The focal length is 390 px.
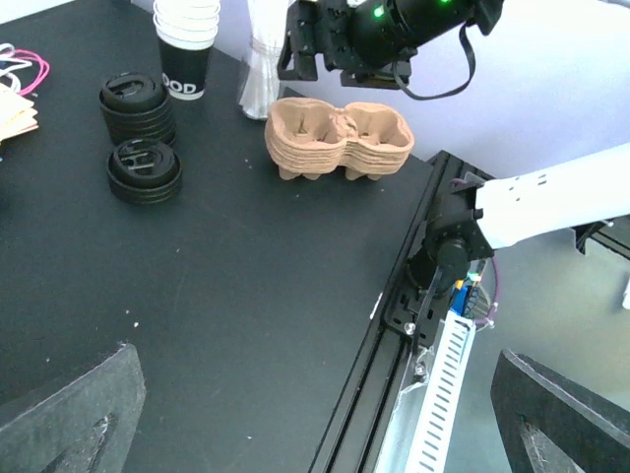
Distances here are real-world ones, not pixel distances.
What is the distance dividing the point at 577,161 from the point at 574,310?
32.7 centimetres

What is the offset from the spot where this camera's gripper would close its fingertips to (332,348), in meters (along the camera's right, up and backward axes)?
(0.017, -0.093, -0.350)

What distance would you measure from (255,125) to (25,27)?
0.396 metres

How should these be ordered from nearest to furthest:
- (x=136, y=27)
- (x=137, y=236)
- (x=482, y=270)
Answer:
(x=137, y=236)
(x=482, y=270)
(x=136, y=27)

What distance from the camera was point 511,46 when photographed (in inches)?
23.19

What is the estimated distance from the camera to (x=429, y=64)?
2.111ft

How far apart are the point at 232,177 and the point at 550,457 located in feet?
1.702

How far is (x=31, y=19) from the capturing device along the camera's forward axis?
2.044 ft

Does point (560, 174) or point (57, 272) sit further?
point (57, 272)

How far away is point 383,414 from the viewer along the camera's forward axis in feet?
1.367

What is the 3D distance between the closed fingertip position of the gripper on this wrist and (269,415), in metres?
0.327

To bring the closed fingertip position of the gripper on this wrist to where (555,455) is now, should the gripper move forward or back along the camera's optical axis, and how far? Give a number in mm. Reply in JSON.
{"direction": "back", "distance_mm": 18}

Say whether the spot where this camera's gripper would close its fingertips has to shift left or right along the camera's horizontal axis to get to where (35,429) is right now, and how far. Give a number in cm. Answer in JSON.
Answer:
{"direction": "left", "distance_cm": 4.6}

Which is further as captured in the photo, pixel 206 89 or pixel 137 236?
pixel 206 89

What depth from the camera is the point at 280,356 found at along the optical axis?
423 mm

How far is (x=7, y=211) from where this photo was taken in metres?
0.428

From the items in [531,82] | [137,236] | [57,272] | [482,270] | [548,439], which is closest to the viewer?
[548,439]

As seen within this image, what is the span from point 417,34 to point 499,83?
40.3 centimetres

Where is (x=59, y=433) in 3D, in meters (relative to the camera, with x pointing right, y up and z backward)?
(-0.045, -0.034, -0.066)

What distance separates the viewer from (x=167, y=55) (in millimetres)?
561

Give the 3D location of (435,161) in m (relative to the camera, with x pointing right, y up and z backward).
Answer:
(0.223, 0.146, -0.721)

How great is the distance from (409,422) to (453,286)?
0.207 meters

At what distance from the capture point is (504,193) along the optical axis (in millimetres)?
396

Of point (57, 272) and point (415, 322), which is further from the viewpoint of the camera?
point (415, 322)

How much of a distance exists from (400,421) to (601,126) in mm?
573

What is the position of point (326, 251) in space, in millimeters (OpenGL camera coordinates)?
(13, -17, -524)

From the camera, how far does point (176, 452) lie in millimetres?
345
